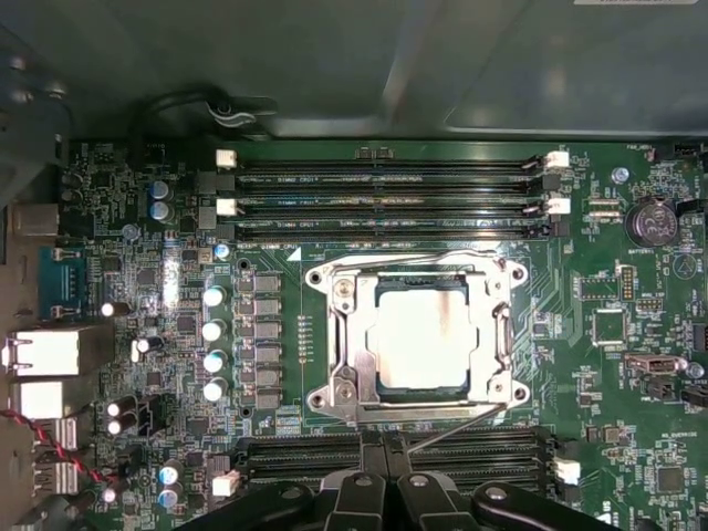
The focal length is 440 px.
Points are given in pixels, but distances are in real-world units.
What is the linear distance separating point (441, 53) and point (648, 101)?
9.3cm

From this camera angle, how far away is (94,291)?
0.632ft

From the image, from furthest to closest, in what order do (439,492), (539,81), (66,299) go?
(66,299) > (539,81) > (439,492)

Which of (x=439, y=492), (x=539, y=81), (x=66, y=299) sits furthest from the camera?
(x=66, y=299)

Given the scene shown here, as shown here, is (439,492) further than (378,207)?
No

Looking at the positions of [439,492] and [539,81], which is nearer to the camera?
[439,492]

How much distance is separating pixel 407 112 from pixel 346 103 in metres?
0.03

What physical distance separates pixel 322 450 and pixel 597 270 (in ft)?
0.50

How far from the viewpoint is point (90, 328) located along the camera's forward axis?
17.3 cm

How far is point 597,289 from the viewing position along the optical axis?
8.15 inches

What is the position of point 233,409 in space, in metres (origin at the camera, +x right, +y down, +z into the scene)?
(-0.054, 0.062, 0.196)

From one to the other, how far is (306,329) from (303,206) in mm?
55

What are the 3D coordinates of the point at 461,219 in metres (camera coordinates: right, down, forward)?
(0.049, -0.024, 0.201)

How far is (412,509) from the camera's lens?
0.308 ft

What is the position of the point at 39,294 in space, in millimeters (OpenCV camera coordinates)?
(-130, 10, 178)

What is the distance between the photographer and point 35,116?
0.458ft

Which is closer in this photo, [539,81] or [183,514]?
[539,81]

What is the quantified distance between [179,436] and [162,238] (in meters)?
0.09

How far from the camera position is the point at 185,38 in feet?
0.40

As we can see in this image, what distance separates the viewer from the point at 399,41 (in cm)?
12.5

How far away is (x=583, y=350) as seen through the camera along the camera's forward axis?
0.676 ft

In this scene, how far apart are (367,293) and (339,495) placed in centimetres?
10.3

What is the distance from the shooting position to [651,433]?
20.8 cm
